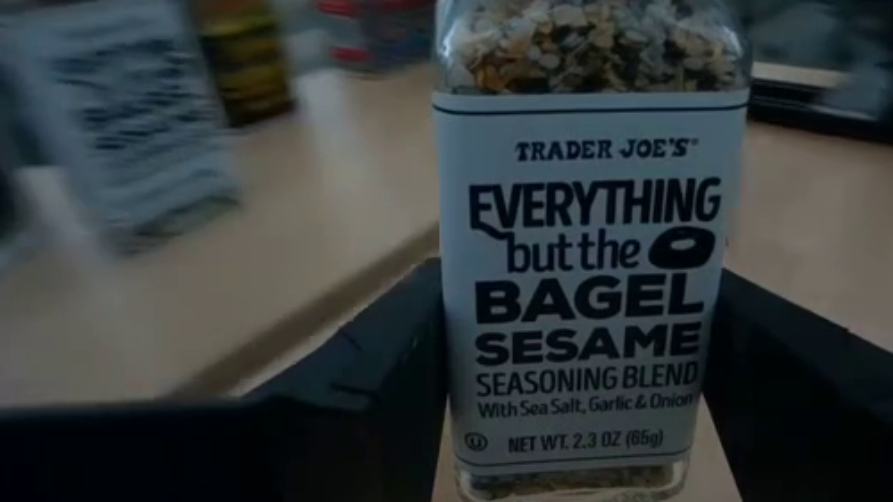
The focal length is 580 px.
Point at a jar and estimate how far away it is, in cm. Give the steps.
Location: (593, 58)
Endpoints: (440, 187), (738, 176)
Span in the image = √((738 − 440)² + (187 − 176)²) = 298 px
Actual span ≈ 3.9 cm
Depth = focal length × actual span ÷ span in the image = 580 × 3.9 ÷ 298 = 7.6 cm
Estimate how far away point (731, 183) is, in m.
0.077
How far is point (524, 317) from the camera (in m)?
0.081
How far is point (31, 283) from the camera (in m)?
0.174
